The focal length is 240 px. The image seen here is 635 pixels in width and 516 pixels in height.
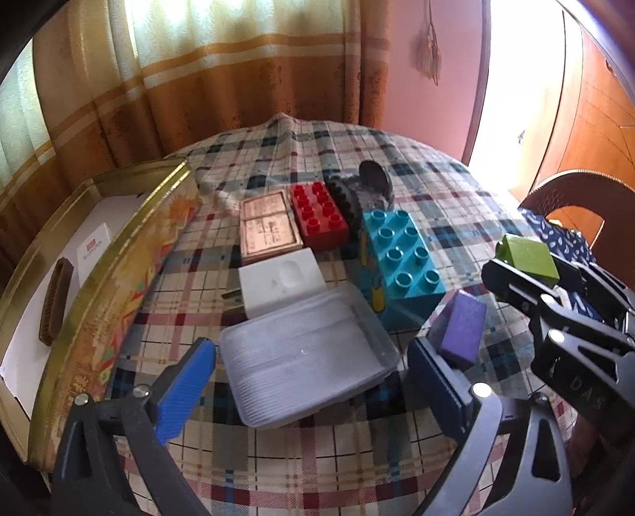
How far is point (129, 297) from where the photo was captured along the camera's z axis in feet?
0.442

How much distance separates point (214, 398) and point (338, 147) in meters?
0.297

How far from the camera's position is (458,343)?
3.47 inches

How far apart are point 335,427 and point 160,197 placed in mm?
195

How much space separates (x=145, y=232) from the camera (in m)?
0.146

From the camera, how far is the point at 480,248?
0.537 feet

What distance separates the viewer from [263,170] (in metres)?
0.255

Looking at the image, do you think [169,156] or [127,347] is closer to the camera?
[127,347]

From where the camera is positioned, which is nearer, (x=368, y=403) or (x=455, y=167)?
(x=368, y=403)

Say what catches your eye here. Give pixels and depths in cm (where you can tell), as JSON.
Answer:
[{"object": "clear plastic tray", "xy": [305, 353]}, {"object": "red brick", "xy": [317, 214], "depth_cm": 17.7}, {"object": "gold tin", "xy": [103, 289], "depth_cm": 10.9}, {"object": "brown box", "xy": [268, 230], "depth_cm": 16.8}, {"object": "purple block", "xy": [462, 325], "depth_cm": 9.3}, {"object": "white holder", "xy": [279, 278], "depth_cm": 13.7}]

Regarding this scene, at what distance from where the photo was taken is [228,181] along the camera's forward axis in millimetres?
250

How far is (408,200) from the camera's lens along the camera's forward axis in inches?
8.24

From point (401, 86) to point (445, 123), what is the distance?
0.252 meters

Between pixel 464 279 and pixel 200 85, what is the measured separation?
0.662m

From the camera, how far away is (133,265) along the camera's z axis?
0.137 metres

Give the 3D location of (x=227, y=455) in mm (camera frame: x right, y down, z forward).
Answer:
(-43, 95, 93)

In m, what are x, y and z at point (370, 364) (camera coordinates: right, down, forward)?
(0.027, 0.042, 0.103)
